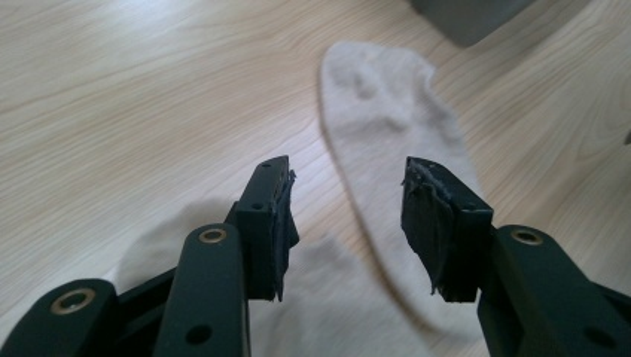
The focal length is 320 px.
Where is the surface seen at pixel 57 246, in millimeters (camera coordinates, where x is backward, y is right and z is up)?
(-145, -117, -31)

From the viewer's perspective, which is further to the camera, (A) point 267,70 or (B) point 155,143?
(A) point 267,70

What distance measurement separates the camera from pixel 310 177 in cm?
18.1

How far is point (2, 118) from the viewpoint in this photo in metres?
0.160

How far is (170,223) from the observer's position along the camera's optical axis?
158 millimetres

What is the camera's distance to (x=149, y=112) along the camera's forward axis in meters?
0.176

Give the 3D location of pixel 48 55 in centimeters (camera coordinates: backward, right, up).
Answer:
(-17.6, -14.7, 6.8)

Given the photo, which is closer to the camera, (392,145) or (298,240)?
(298,240)

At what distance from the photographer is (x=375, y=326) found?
0.159 m

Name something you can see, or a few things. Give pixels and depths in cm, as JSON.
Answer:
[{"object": "grey divided tray", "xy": [475, 15], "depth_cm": 21.8}]

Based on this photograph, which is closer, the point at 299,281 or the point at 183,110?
the point at 299,281

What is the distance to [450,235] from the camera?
76 mm

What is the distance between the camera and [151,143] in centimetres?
17.0

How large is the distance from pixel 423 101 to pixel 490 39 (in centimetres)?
9.4

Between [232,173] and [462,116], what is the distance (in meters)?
0.155

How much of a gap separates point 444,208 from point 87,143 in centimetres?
17.2

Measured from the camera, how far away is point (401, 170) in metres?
0.194

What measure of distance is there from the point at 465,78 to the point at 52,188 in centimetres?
25.7
